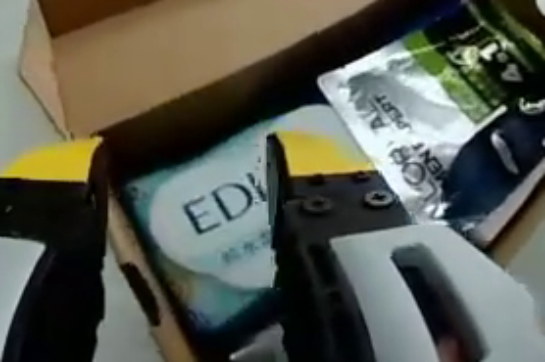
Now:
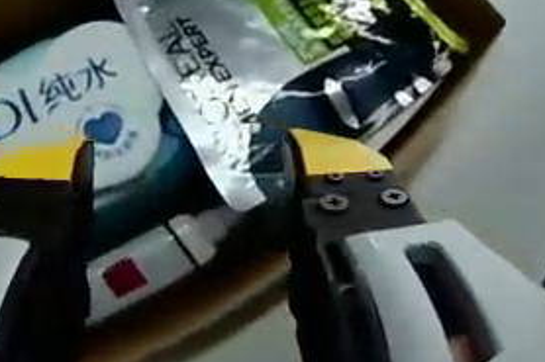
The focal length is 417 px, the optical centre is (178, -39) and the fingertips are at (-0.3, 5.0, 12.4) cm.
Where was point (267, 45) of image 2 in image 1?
[447, 113]
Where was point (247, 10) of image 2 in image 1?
[428, 84]
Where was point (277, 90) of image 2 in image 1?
[459, 150]
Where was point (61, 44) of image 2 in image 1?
[278, 127]
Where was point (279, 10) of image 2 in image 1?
[451, 80]
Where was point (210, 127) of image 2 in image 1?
[413, 187]
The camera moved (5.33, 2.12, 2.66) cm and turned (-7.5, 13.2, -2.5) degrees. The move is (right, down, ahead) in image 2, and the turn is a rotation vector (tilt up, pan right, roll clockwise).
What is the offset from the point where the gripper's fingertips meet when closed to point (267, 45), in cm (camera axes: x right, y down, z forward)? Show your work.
Match in image 1: (447, 113)
Lens distortion: too large to triangulate
Estimated depth ≈ 18.9 cm
Right of the camera ≈ 4.2 cm
Down from the camera ≈ 4.0 cm
Offset = (right, down, depth) - fingertips = (4.2, 4.0, 18.9) - (-0.3, 5.0, 12.4) = (4.5, -1.0, 6.5) cm
Would closing now pinch that exact spot? no
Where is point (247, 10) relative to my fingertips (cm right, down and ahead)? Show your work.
Match in image 1: (428, 84)
Lens distortion: too large to triangulate
Estimated depth ≈ 20.4 cm
Right of the camera = (x - centre x) · depth / focal length = (247 - 178) · 20.4 / 417 = 3.4 cm
Down from the camera = (y - centre y) · depth / focal length = (10 - (-39)) · 20.4 / 417 = 2.4 cm
Offset = (right, down, depth) - fingertips = (3.4, 2.4, 20.4) - (-0.3, 5.0, 12.4) = (3.7, -2.6, 8.0) cm
Would closing now pinch that exact spot? no
